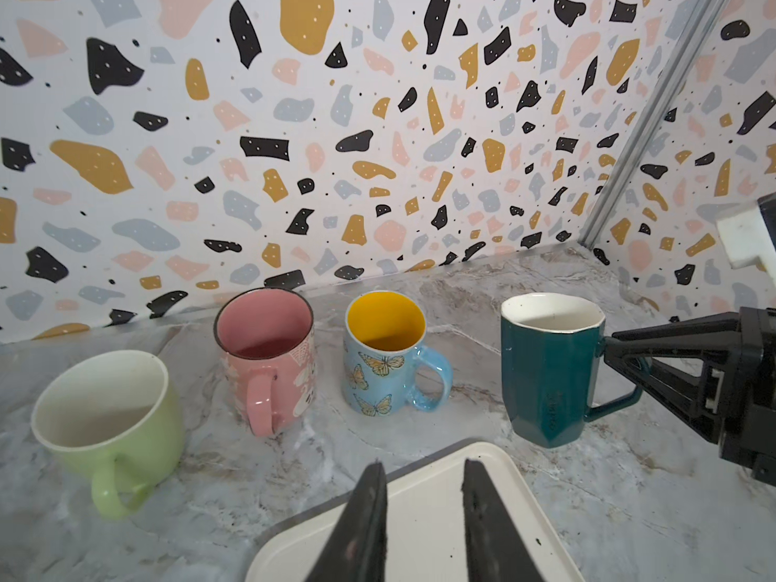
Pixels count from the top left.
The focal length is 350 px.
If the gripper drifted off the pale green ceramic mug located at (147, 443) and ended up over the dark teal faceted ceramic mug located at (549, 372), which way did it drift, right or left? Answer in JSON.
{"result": "right"}

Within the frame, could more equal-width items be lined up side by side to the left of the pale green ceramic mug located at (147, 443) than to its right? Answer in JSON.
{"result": "no"}

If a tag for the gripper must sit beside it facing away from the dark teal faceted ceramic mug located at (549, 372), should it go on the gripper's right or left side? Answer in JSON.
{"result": "left"}

